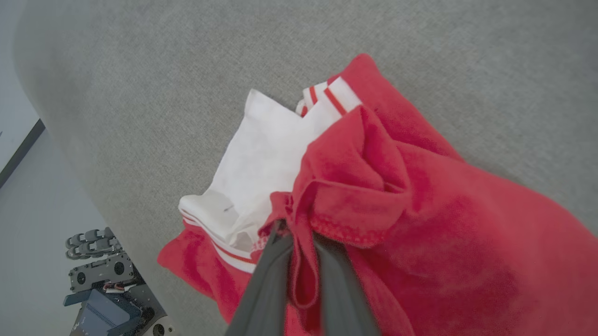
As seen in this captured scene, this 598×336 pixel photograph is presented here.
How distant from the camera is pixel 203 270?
160 millimetres

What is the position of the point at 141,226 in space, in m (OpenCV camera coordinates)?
(-0.142, 0.054, 0.207)

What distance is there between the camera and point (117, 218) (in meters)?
0.218

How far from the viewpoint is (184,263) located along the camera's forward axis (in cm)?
16.2

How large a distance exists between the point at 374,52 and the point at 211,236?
0.167m

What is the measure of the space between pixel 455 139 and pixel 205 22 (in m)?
0.219

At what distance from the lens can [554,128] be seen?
5.19 inches

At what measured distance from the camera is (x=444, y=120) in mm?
144

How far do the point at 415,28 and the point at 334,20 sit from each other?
58 millimetres

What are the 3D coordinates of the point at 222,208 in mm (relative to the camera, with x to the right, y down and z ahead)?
(-52, 29, 157)

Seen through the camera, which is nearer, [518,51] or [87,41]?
[518,51]

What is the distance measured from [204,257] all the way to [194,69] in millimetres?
155

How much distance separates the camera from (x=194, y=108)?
0.630ft

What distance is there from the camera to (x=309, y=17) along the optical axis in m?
0.175

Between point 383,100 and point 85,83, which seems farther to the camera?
point 85,83

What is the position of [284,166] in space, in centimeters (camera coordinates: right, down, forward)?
(-0.9, 0.0, 14.9)

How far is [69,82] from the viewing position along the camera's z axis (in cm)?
24.9

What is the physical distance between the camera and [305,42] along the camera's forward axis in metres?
0.173

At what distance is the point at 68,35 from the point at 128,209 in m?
0.227

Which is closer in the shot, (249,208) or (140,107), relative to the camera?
(249,208)

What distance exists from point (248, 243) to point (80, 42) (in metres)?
0.302
